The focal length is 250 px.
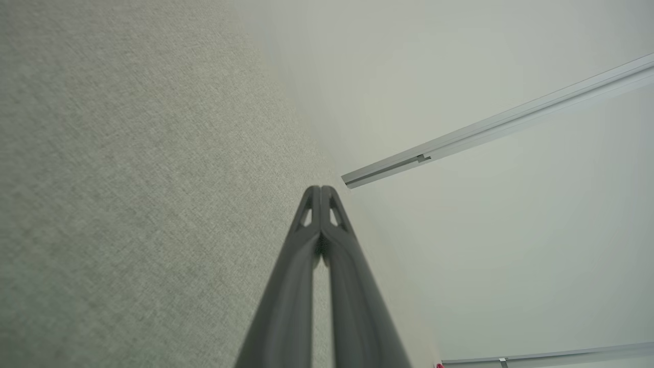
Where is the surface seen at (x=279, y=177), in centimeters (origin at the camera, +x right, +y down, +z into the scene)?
(-5.2, 0.2, 27.4)

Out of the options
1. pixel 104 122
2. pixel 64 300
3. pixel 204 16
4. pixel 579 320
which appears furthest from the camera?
pixel 579 320

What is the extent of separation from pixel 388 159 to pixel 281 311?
2.366ft

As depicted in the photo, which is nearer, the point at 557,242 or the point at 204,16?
the point at 204,16

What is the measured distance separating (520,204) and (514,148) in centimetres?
18.9

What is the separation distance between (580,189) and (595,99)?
25.6cm

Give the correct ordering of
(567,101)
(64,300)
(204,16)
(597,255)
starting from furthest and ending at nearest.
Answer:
(597,255)
(567,101)
(204,16)
(64,300)

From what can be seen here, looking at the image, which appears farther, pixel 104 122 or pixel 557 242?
pixel 557 242

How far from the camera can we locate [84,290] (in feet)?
0.365

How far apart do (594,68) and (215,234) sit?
81.5 centimetres

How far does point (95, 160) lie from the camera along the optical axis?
13.3 cm

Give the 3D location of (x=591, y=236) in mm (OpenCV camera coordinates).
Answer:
(808, 187, 736)

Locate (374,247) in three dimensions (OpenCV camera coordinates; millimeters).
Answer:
(79, 119, 420)

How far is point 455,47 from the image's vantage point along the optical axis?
1.891 ft

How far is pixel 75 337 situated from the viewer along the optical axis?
0.338ft

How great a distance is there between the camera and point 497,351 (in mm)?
1106

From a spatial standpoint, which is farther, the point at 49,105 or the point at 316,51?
the point at 316,51

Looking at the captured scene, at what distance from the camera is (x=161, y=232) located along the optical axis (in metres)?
0.149

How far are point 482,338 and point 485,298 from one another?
279 millimetres

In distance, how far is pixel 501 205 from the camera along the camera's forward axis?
755mm

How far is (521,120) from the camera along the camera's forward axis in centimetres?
62.7

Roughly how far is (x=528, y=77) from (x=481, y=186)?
30.9cm

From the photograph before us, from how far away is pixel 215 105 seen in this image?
0.232 metres
